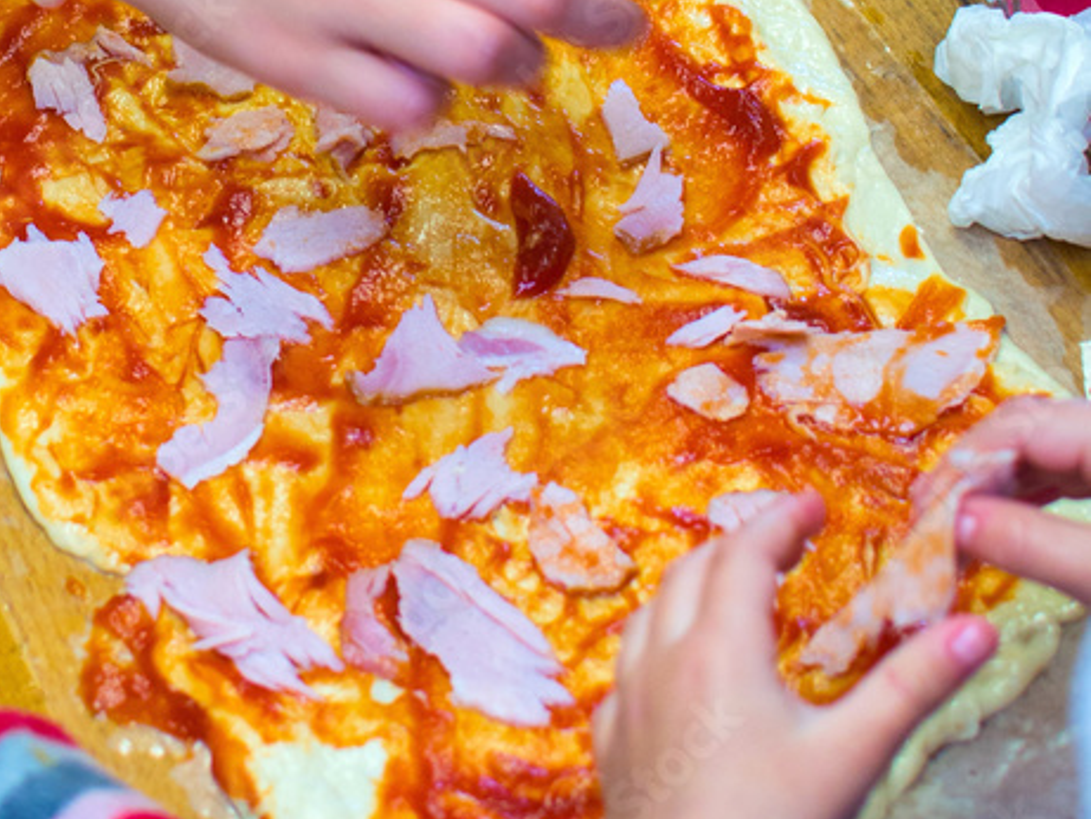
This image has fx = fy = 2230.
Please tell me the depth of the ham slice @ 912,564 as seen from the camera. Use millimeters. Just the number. 447
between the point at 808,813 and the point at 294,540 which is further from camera point at 294,540
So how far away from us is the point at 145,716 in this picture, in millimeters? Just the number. 467
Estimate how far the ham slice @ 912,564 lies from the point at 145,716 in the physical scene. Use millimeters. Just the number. 160
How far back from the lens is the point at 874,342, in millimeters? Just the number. 491
